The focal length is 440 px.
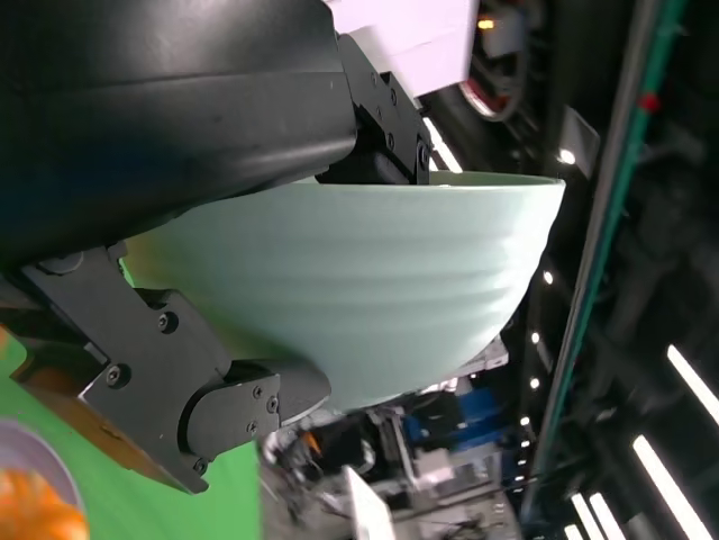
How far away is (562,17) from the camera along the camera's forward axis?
11.621 feet

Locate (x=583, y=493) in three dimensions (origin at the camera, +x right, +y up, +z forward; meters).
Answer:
(2.905, -2.975, 5.852)

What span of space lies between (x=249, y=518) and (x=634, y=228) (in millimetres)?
3929

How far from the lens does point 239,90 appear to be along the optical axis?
2.99 inches

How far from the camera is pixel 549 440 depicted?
589.8 cm

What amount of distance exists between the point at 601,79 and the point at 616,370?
2.859m

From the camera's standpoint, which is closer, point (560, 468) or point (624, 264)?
point (624, 264)

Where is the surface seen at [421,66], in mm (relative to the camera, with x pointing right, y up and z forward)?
(269, 999, 2155)

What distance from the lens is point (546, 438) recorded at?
19.168 ft

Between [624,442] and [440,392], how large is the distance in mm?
3232

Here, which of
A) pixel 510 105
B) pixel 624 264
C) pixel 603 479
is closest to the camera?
pixel 624 264

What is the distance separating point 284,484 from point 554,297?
12.435 feet

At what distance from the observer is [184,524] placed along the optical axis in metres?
0.519

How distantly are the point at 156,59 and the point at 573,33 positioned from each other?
4.225 m

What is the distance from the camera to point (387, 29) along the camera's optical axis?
1925 millimetres

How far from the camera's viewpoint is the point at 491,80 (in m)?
4.804

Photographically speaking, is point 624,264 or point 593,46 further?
point 624,264

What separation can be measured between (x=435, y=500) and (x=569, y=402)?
84.98 inches

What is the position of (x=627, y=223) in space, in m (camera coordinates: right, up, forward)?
(2.220, 0.407, 3.733)

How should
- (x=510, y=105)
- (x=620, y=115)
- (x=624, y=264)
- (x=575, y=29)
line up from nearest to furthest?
(x=620, y=115), (x=575, y=29), (x=624, y=264), (x=510, y=105)

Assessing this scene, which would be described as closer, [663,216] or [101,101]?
[101,101]

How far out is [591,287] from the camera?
4.246 m

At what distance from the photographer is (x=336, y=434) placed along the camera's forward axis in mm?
2858
